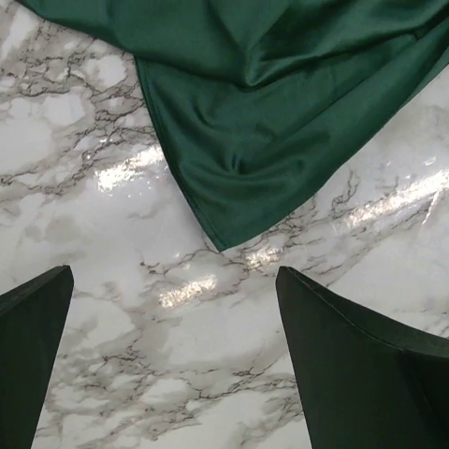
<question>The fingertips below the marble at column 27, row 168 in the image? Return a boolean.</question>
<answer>True</answer>
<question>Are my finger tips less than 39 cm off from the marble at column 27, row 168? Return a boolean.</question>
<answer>True</answer>
